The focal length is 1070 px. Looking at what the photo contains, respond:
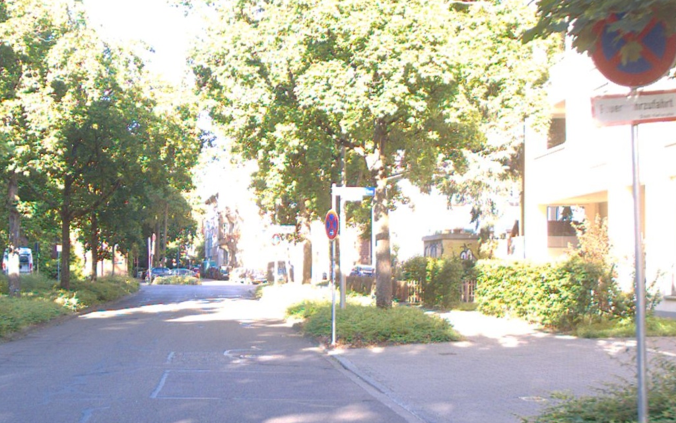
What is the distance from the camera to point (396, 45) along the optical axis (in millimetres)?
19815

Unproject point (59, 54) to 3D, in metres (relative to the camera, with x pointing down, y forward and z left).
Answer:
(-4.45, 31.27, 8.28)

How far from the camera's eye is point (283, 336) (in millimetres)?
25331

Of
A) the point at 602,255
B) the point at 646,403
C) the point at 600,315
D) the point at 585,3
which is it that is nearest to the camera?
the point at 585,3

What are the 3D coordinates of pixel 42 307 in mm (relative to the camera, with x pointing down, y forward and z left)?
(2649, 30625, 8663)

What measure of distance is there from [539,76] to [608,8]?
762 inches

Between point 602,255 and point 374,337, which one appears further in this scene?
point 602,255

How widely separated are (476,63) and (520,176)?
27.4 meters

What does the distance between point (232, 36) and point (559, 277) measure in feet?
30.6

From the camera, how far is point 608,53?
735cm

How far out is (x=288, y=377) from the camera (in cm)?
1549

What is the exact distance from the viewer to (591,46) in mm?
7057

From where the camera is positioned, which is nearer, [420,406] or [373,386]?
[420,406]

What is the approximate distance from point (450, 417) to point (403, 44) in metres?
9.88

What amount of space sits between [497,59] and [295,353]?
276 inches

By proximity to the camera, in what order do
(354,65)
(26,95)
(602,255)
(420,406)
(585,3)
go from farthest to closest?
(26,95) > (602,255) > (354,65) > (420,406) > (585,3)

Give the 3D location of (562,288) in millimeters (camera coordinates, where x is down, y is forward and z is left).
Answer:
(1643, 24209, -4967)

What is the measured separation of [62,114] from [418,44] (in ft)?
50.2

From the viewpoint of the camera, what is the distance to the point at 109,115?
3945cm

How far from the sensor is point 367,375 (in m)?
16.2

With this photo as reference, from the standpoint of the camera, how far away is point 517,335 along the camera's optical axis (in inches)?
904

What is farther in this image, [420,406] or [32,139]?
[32,139]

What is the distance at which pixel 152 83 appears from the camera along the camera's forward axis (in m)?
44.0
